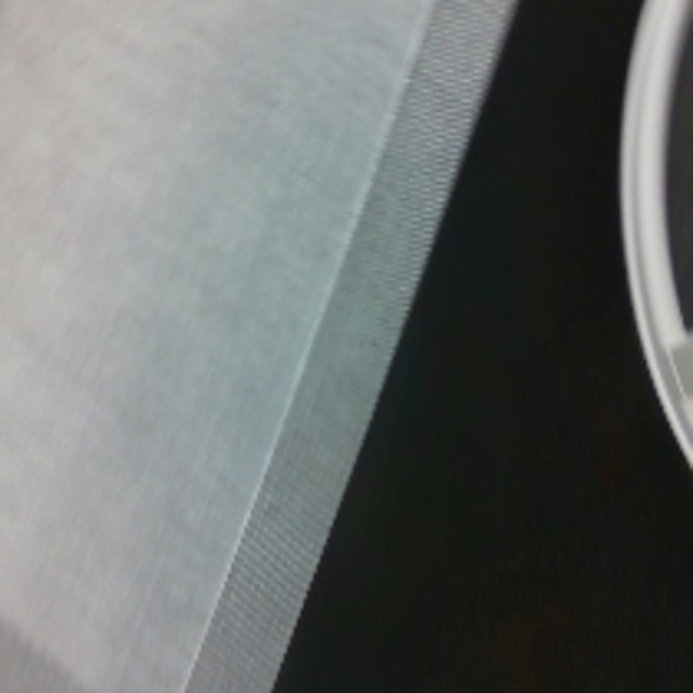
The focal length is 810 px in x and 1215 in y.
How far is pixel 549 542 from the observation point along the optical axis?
1.443ft

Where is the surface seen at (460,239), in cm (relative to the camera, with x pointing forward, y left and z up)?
(45.4, -6.4, 4.0)

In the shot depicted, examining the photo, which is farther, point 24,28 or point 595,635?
point 24,28

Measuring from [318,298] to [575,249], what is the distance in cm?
14.4

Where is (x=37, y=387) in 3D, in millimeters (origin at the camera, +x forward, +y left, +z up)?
(462, 174, -16)

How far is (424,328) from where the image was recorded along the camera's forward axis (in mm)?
452

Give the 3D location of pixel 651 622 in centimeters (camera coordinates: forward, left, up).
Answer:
(43.4, -16.3, -9.8)

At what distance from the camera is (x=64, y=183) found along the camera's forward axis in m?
0.47

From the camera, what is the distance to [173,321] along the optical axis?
0.46 metres

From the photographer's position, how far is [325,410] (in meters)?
0.45

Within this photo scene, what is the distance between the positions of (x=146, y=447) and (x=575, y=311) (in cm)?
24.4

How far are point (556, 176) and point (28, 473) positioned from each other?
0.32 meters

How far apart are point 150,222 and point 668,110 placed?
287mm

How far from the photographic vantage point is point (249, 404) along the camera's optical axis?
0.46m

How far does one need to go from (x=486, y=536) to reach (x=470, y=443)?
0.113ft

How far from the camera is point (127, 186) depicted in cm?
46.8

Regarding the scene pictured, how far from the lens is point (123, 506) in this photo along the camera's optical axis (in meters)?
0.46

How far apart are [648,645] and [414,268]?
7.23 inches

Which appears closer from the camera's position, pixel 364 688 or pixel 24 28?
pixel 364 688

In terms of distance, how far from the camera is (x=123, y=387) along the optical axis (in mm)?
459
